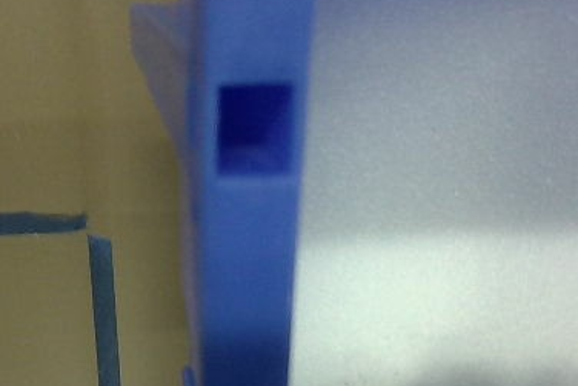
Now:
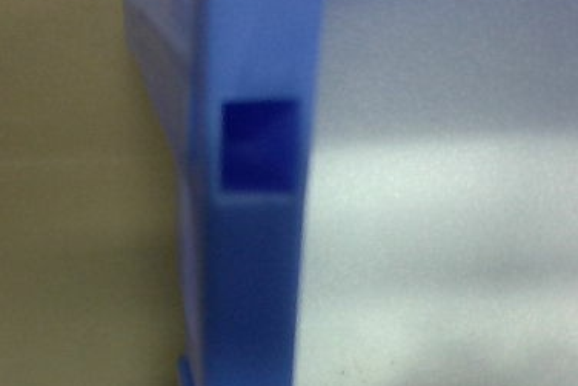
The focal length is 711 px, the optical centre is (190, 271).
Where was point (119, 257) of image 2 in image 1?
out of view
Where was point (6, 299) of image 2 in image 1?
out of view
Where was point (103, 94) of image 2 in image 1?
out of view
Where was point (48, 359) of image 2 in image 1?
out of view
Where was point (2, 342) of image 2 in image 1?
out of view
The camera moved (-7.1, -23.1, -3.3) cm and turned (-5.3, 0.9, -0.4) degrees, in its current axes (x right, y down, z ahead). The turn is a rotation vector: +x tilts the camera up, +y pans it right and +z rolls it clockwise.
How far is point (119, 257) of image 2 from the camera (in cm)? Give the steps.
In image 1: out of view, so can't triangulate
Depth ≈ 25.5 cm
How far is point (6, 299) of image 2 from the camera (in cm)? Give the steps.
In image 1: out of view, so can't triangulate
Depth ≈ 25.7 cm
